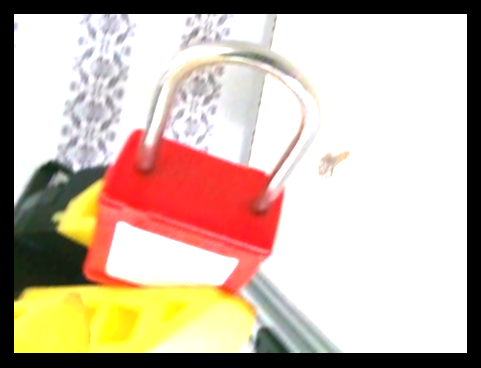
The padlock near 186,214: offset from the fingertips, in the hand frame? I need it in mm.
27 mm left, 13 mm up, 15 mm forward
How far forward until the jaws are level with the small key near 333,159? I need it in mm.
349 mm
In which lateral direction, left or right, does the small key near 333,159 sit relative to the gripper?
Right
